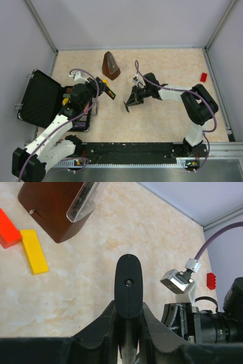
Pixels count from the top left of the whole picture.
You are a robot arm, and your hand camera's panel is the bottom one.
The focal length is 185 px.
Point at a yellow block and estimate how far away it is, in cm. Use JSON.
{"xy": [34, 251], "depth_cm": 30.2}
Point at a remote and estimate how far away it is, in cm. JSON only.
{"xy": [128, 285], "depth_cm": 10.1}
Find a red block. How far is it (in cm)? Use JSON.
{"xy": [1, 228], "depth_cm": 26.6}
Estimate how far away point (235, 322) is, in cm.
30.2
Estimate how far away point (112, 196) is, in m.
0.489
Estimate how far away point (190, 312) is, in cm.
28.6
